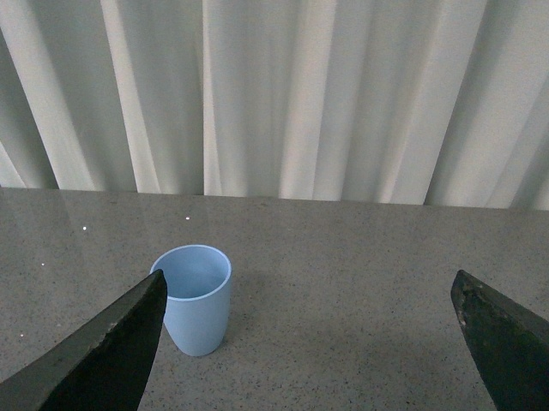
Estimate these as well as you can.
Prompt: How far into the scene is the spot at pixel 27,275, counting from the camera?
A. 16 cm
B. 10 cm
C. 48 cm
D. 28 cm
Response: C

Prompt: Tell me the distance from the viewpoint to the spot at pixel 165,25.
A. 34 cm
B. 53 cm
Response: B

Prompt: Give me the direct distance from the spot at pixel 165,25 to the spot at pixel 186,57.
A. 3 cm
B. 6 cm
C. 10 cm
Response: B

